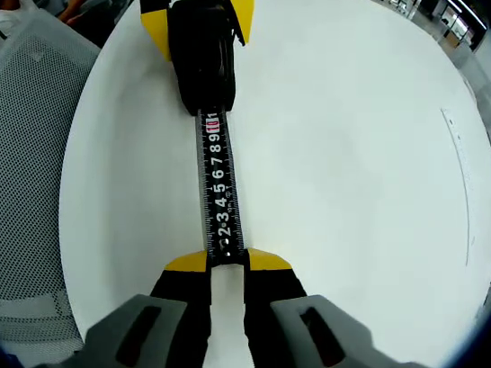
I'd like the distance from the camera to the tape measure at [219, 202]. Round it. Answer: ~5 in
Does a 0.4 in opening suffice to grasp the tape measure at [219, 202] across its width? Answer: nope
